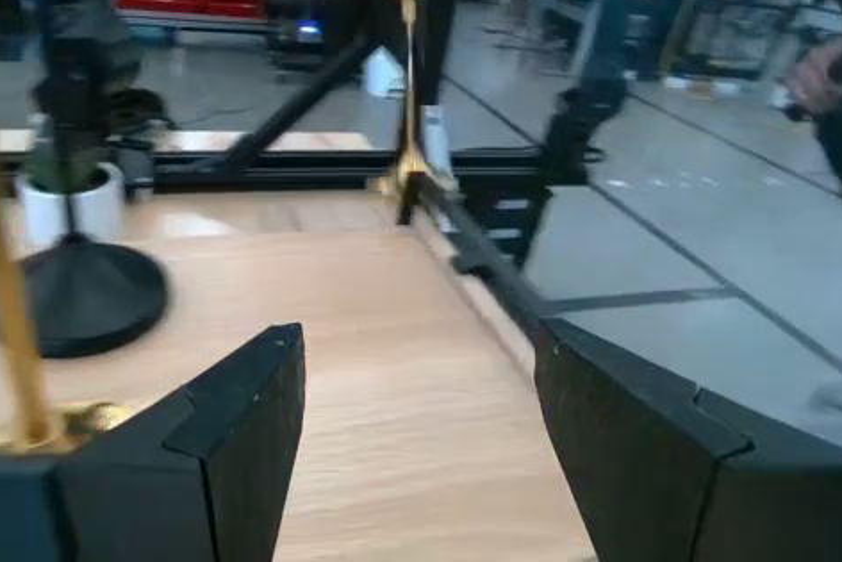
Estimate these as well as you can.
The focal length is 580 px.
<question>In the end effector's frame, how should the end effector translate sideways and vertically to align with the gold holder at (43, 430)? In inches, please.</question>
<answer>4 inches left, 2 inches down.</answer>
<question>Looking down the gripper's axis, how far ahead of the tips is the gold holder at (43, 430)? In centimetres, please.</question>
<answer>4 centimetres.</answer>
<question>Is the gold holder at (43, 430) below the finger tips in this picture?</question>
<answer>Yes.</answer>
